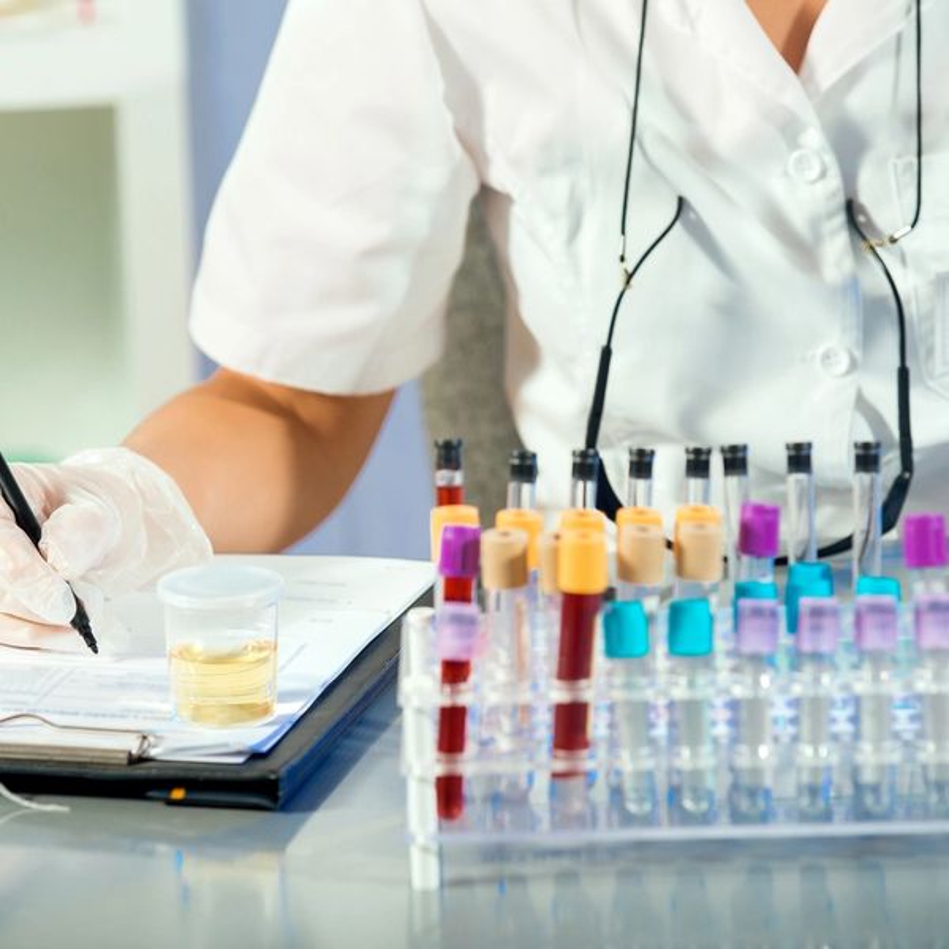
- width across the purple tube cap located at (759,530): 1.6 cm
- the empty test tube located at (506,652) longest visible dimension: 10.0 cm
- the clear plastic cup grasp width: 4.7 cm
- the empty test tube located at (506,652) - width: 1.6 cm
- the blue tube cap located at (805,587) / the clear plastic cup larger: the clear plastic cup
